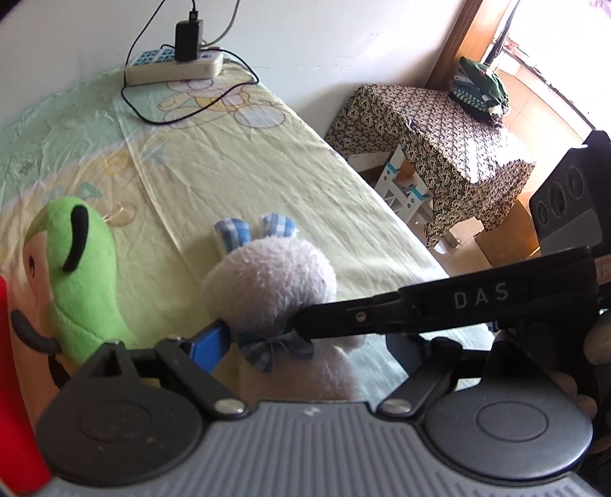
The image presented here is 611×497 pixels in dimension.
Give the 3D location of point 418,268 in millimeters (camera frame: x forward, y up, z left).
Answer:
(260, -13, -99)

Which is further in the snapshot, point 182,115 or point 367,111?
point 367,111

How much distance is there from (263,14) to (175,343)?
687 millimetres

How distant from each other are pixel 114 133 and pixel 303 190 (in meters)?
0.26

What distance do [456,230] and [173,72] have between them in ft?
5.01

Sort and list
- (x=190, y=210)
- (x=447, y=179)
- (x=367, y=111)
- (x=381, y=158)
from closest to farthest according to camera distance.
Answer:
(x=190, y=210), (x=447, y=179), (x=367, y=111), (x=381, y=158)

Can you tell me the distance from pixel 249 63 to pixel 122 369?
2.341 ft

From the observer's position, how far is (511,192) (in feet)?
3.38

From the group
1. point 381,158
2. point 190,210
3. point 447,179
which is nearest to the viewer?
point 190,210

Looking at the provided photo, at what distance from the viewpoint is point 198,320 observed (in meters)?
0.19

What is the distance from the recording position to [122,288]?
185 millimetres

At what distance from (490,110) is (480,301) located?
114.9 centimetres

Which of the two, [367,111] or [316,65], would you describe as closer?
[316,65]

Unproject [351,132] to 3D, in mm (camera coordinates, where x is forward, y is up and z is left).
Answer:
(931, 429, -125)

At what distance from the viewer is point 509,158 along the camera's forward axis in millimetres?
817

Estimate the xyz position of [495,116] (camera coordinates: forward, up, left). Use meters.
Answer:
(0.880, 0.557, -0.723)

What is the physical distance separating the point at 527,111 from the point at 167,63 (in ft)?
7.77

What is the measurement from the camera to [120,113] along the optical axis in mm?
294

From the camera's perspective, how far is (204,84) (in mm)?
362

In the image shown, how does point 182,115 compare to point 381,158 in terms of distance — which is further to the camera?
point 381,158

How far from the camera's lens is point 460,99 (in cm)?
93.1

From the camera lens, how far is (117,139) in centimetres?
26.7

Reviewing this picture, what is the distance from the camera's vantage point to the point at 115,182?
0.23 m
